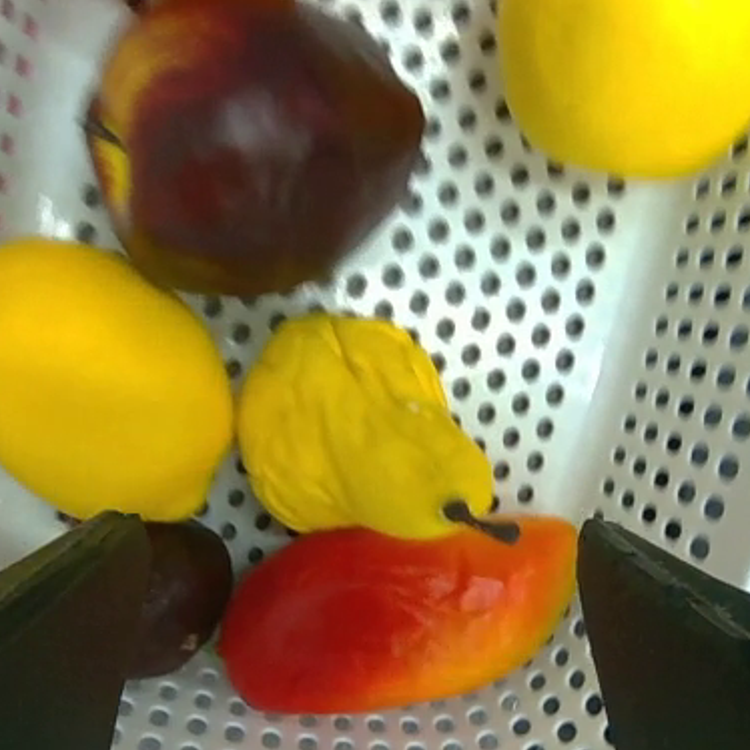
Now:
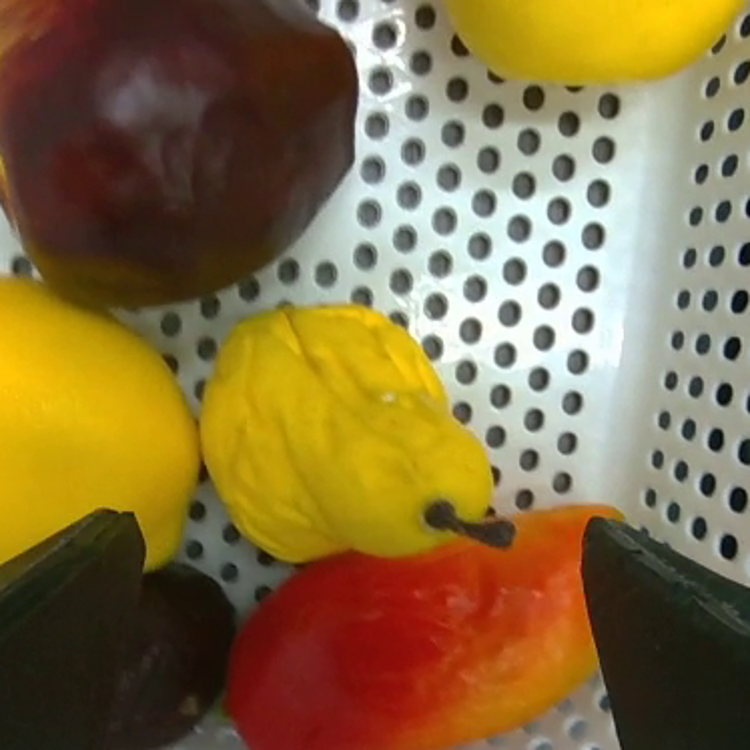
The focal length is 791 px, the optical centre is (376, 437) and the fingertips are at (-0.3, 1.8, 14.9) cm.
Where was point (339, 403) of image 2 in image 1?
[374, 406]
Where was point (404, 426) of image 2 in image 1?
[428, 433]
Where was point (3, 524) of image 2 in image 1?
[67, 467]
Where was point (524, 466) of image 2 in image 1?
[496, 475]
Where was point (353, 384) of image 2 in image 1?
[385, 391]
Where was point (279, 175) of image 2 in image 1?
[353, 207]
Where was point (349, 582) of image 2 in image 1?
[346, 555]
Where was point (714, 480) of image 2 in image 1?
[656, 511]
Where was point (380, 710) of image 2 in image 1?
[358, 666]
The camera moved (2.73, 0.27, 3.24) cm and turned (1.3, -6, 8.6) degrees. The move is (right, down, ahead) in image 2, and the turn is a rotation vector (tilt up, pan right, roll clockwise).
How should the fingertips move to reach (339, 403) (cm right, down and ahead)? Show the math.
Same point in image 1: (374, 406)
Lens distortion: small
Corrected for the turn = (374, 406) rotated by (-1.3, 6, -8.6) degrees = (453, 418)
Shift in x = 453 − 339 = 114 px
Pixels from centre = 453 − 376 = 77 px
Depth = (focal length × move right − pixels from centre × move ahead) / shift = (791 × 2.73 − 77 × 3.24) / 114 = (2159.43 − 249.48) / 114 = 1909.95 / 114 = 16.8 cm
Right of the camera = (x − centre x) × depth / focal length = (339 − 376) × 16.8 / 791 = -0.8 cm
Down from the camera = (y − centre y) × depth / focal length = (403 − 437) × 16.8 / 791 = -0.7 cm
Offset = (right, down, depth) − fingertips = (-0.8, -0.7, 16.8) − (-0.3, 1.8, 14.9) = (-0.5, -2.5, 1.9) cm
Between the fingers? no
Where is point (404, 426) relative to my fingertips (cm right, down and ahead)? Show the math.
Same point in image 1: (428, 433)
Lens distortion: small
Corrected for the turn = (428, 433) rotated by (-1.3, 6, -8.6) degrees = (512, 437)
Shift in x = 512 − 404 = 108 px
Pixels from centre = 512 − 376 = 136 px
Depth = (focal length × move right − pixels from centre × move ahead) / shift = (791 × 2.73 − 136 × 3.24) / 108 = (2159.43 − 440.64) / 108 = 1718.79 / 108 = 15.9 cm
Right of the camera = (x − centre x) × depth / focal length = (404 − 376) × 15.9 / 791 = 0.6 cm
Down from the camera = (y − centre y) × depth / focal length = (426 − 437) × 15.9 / 791 = -0.2 cm
Offset = (right, down, depth) − fingertips = (0.6, -0.2, 15.9) − (-0.3, 1.8, 14.9) = (0.9, -2.0, 1.0) cm
Between the fingers? no
